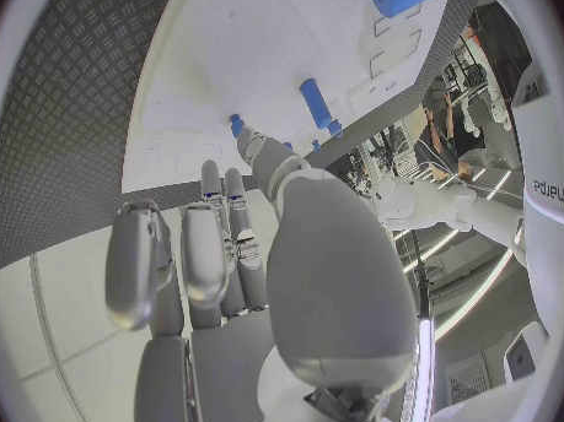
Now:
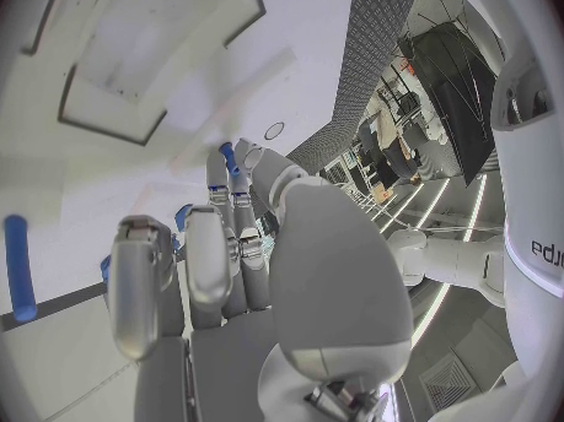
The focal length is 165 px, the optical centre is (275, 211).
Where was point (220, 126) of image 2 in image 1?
[374, 78]
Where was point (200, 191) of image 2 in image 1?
[344, 112]
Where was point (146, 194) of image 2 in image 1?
[331, 102]
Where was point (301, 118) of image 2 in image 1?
[400, 80]
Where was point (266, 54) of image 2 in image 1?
[401, 53]
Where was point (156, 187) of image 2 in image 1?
[337, 100]
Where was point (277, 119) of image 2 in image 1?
[391, 79]
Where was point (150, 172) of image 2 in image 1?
[343, 90]
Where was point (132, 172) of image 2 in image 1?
[339, 87]
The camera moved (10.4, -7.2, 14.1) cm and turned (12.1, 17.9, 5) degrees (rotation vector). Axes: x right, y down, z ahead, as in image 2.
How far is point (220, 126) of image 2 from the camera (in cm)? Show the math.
In image 1: (374, 78)
Lens distortion: too large to triangulate
Estimated depth ≈ 11.1 cm
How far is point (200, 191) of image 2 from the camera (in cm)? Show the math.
In image 1: (344, 112)
Lens distortion: too large to triangulate
Estimated depth ≈ 16.9 cm
